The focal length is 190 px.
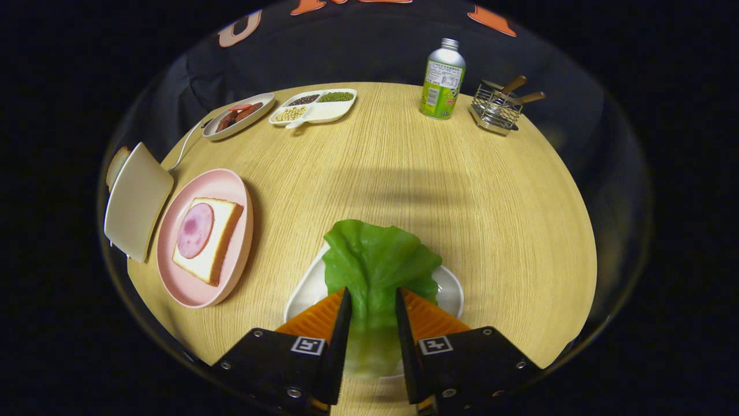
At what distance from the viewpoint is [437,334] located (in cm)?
7.5

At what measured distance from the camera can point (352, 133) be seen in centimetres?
26.8

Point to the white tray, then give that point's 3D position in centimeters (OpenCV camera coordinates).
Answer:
(451, 292), at (7.0, 8.0, 15.0)

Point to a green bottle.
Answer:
(442, 78)

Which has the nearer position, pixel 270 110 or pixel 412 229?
pixel 412 229

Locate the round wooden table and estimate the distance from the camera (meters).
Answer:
[404,173], 0.226 meters

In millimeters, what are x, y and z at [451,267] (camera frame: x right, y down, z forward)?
(75, 57, 169)

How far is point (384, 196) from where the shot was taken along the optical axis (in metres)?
0.211

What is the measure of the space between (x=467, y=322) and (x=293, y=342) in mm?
156

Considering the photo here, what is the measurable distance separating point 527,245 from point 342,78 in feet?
2.333

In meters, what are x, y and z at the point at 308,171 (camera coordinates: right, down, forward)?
(-0.087, -0.067, 0.232)

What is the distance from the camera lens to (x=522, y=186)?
0.714ft

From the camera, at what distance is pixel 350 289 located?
5.35 inches

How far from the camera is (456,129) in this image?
27.7 cm

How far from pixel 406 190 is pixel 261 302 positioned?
21.3 centimetres

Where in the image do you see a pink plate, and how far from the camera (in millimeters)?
[231,185], 197 millimeters

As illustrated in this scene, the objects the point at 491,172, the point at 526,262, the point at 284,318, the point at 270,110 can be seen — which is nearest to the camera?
the point at 284,318

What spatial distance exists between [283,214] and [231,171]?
105mm

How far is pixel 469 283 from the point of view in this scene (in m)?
0.159

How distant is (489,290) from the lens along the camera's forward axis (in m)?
0.154

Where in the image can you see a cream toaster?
(135, 200)

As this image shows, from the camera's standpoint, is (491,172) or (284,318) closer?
(284,318)
